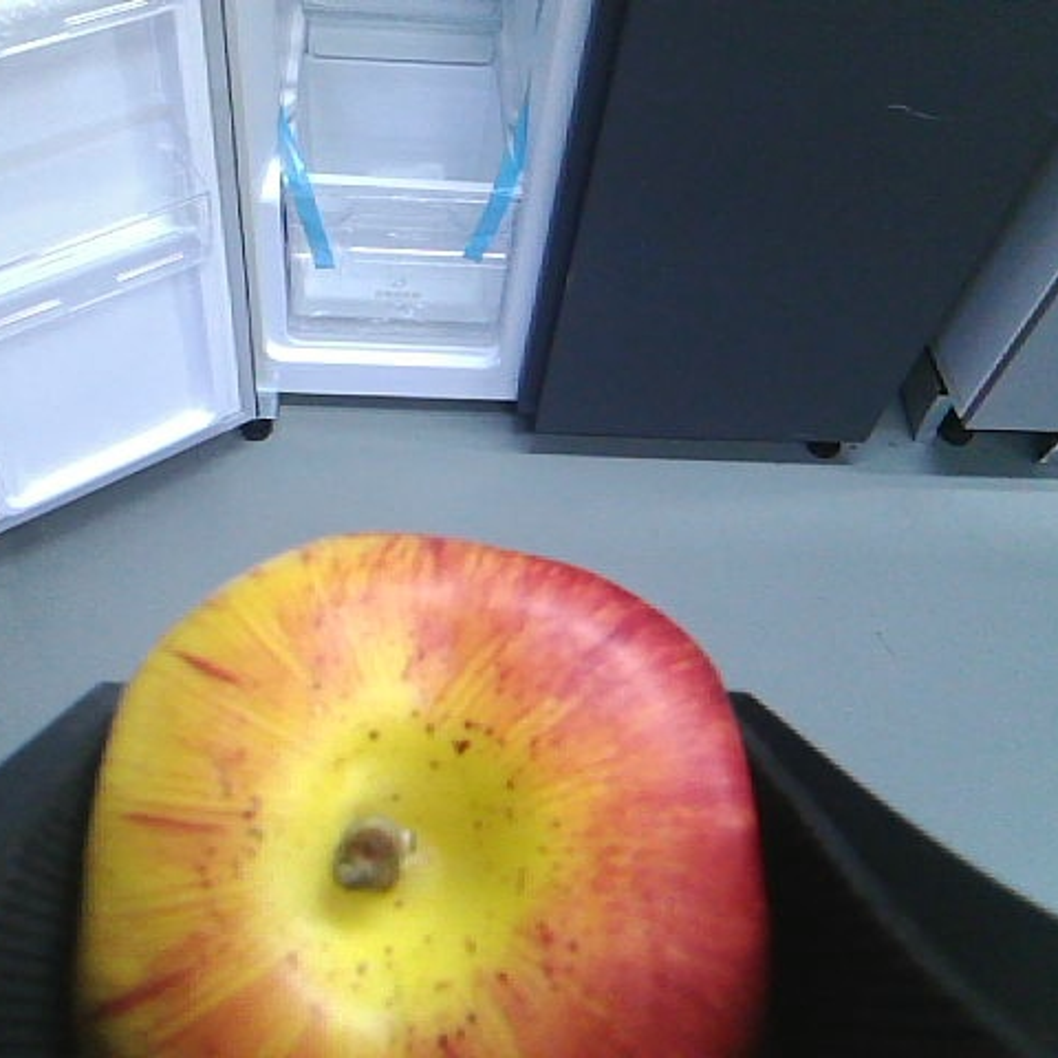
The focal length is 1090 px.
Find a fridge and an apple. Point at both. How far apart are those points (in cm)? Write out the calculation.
Fridge: pixel (133, 219), depth ≈ 111.2 cm
Apple: pixel (422, 805), depth ≈ 9.6 cm
Offset across the image ≈ 43.2 cm
Depth offset = 111.2 - 9.6 = 101.6 cm
Straight-line distance = √(offset across the image² + depth offset²) = √(43.2² + 101.6²) = 110.4 cm
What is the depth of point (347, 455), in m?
1.504
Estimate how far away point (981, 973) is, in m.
0.070
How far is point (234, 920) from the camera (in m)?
0.089
